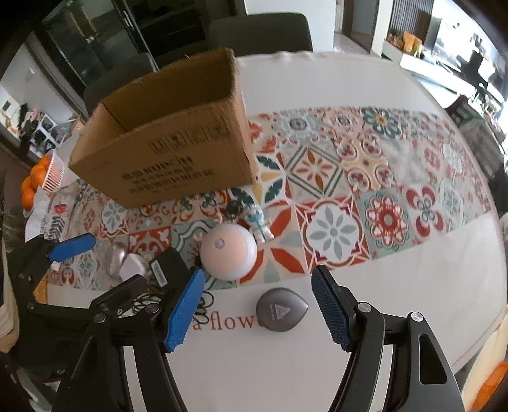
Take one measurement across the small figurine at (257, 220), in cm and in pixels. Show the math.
True span ≈ 5.0 cm
Edges: (250, 204), (267, 240)
Span in pixels = √((267 - 250)² + (240 - 204)²) = 40 px
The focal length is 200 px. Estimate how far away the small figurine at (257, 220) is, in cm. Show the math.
Distance = focal length × true span / span in pixels = 200 × 5.0 / 40 = 25.0 cm
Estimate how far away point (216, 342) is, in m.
0.22
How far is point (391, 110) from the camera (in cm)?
31.3
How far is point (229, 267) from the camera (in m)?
0.22
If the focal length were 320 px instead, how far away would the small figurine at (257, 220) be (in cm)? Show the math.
Distance = focal length × true span / span in pixels = 320 × 5.0 / 40 = 40.0 cm
